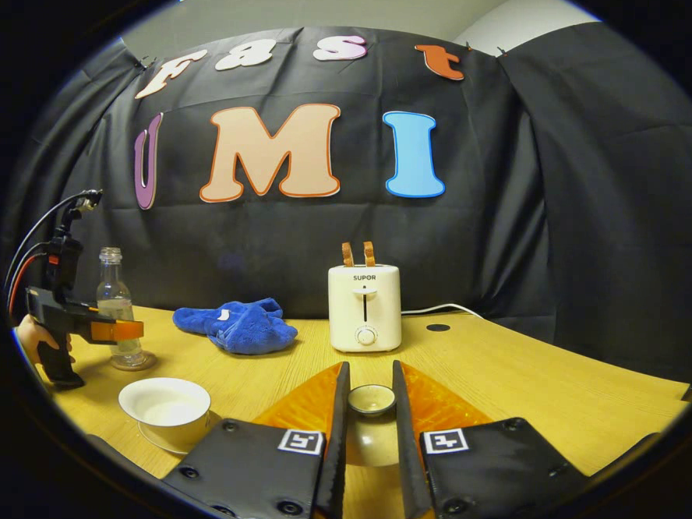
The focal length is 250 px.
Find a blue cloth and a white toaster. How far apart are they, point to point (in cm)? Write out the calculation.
Blue cloth: at (250, 330), depth: about 38.9 cm
White toaster: at (364, 286), depth: about 42.0 cm
Difference across the image: about 22.4 cm
Depth difference = 42.0 - 38.9 = 3.1 cm
Distance = sqrt(difference across the image^2 + depth difference^2) = sqrt(22.4^2 + 3.1^2) = 22.6 cm
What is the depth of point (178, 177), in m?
0.521
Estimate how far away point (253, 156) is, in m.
0.569
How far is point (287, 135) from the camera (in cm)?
58.7
